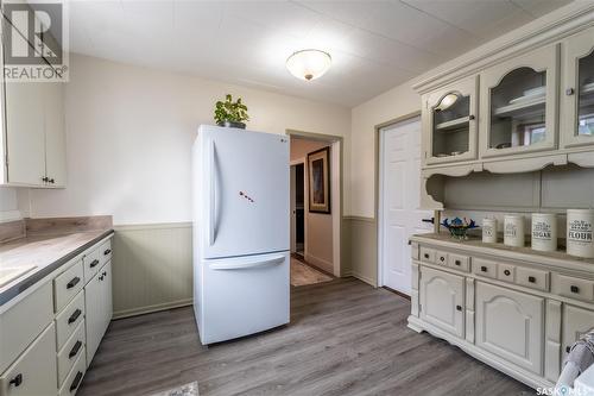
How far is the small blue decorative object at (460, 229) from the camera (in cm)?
202.0
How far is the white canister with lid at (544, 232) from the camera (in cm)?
154.3
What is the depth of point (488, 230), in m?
1.854
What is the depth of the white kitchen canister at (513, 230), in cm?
170.6
